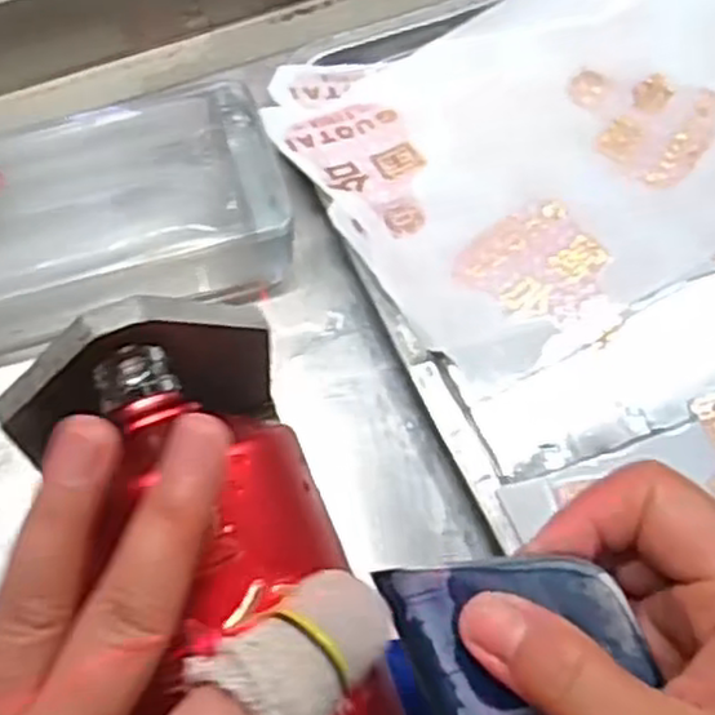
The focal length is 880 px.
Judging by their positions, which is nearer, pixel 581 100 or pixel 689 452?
pixel 689 452

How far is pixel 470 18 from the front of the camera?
1.542ft

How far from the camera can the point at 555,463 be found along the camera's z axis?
389 millimetres

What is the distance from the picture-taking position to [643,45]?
47.1 cm

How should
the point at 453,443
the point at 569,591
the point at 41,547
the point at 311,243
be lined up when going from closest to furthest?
the point at 41,547, the point at 569,591, the point at 453,443, the point at 311,243

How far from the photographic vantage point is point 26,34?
44.2 centimetres

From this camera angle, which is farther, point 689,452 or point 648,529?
point 689,452

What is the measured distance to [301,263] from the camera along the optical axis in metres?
0.42

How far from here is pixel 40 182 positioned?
0.37 metres

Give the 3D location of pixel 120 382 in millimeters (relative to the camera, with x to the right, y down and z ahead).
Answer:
(-73, 8, 265)

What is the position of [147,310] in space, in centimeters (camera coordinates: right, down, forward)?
(-6.4, -1.4, 26.2)

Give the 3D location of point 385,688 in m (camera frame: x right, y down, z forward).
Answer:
(0.007, 0.093, 0.260)

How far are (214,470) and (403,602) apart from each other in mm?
78

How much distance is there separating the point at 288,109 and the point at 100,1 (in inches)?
5.06

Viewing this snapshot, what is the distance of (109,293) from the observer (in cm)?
37.5

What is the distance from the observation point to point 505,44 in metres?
0.47

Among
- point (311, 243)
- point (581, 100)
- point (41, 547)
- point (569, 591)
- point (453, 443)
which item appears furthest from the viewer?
point (581, 100)

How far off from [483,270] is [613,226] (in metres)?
0.07

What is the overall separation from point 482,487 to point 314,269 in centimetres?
12.6

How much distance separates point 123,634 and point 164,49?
1.272 ft

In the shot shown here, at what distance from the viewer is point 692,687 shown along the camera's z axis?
238mm

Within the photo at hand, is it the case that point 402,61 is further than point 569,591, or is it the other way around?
point 402,61

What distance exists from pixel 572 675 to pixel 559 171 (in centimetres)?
28.3
